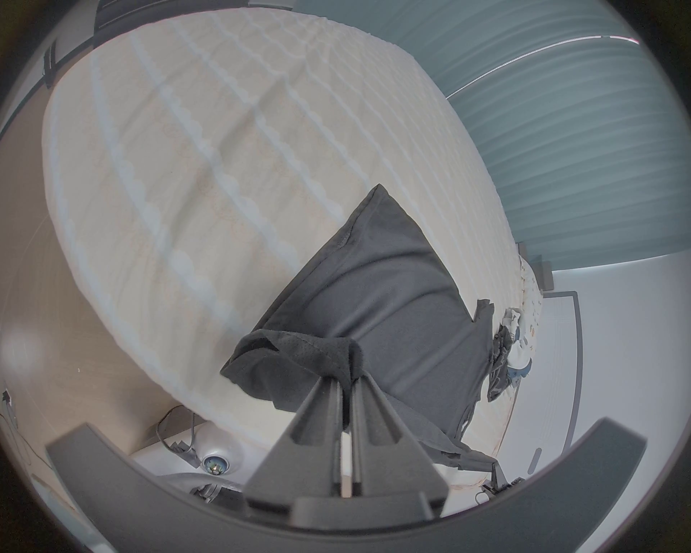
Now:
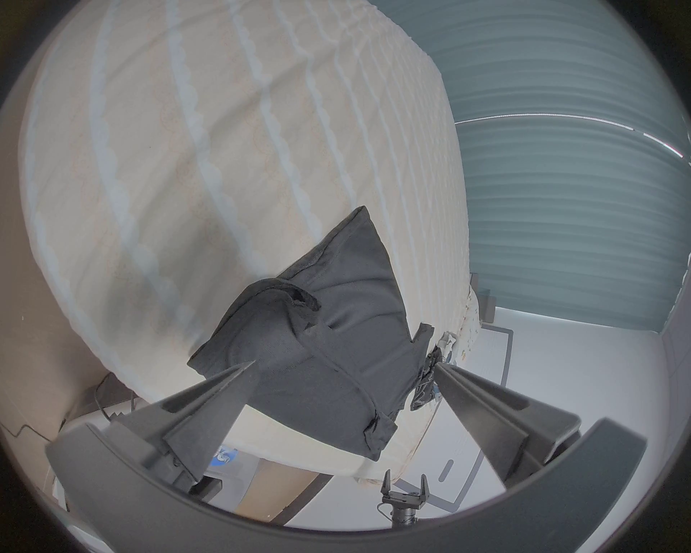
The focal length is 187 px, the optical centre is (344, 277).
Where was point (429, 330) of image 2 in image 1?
[488, 306]
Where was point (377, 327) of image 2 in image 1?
[430, 307]
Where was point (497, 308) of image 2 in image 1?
[554, 272]
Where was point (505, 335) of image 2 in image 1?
[570, 298]
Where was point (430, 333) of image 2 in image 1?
[491, 310]
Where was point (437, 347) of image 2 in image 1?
[503, 325]
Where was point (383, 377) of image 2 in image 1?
[450, 364]
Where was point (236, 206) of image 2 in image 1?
[256, 204]
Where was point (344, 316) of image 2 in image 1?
[389, 295]
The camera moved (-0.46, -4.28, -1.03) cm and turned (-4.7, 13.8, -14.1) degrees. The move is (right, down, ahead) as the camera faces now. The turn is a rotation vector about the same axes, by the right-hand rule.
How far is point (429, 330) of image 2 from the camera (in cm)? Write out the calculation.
Same point in image 1: (488, 306)
Lens distortion: too large to triangulate
Depth by eye: about 53.3 cm
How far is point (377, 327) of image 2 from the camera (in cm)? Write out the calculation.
Same point in image 1: (430, 307)
Lens distortion: small
With the camera's turn undone = (430, 307) rotated by (4.7, -13.8, 14.1) degrees = (373, 303)
Parallax in y = 303 - 327 = -24 px
Pixels from centre = 303 - 277 = 26 px
Depth = (focal length * move down - pixels from centre * move ahead) / parallax = (187 * (-4.28) - 26 * (-1.03)) / (-24) = (-800.36 - (-26.78)) / (-24) = -773.58 / (-24) = 32.2 cm
